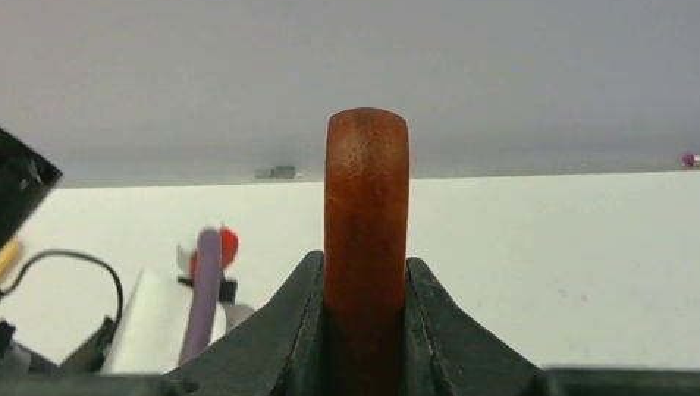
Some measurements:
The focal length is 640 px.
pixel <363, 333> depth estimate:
110 millimetres
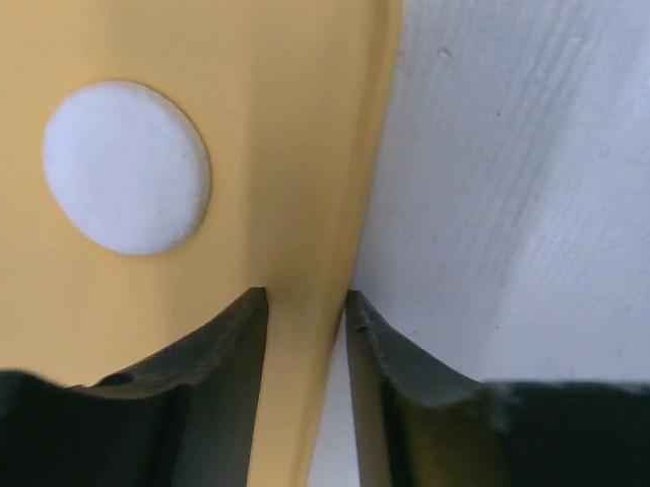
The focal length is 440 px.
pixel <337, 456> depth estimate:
187 millimetres
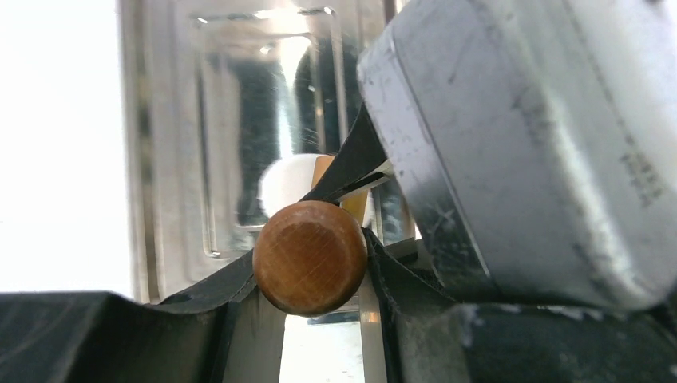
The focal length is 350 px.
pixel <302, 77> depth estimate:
317 millimetres
